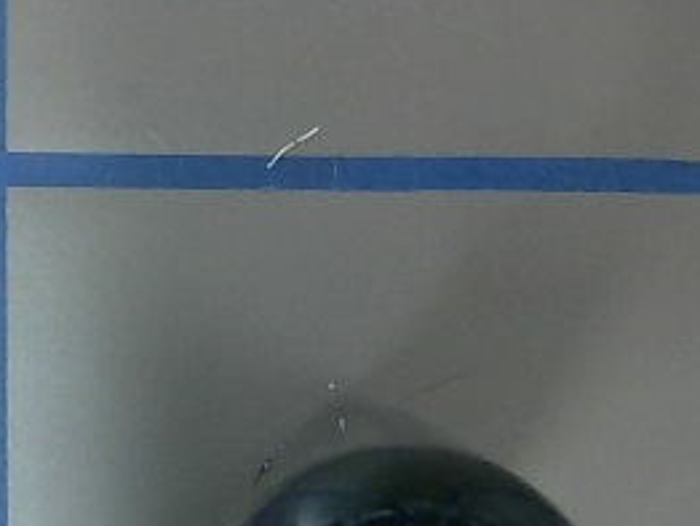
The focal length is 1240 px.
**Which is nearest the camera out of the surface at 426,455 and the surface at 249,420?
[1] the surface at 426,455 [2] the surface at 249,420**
[1]

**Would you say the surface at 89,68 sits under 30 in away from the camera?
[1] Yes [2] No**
[1]

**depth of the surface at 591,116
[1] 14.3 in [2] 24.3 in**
[1]

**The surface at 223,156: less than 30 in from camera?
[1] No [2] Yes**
[2]

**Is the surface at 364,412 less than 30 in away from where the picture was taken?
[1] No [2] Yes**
[2]

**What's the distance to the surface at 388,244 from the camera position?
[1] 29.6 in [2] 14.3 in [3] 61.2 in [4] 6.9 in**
[2]

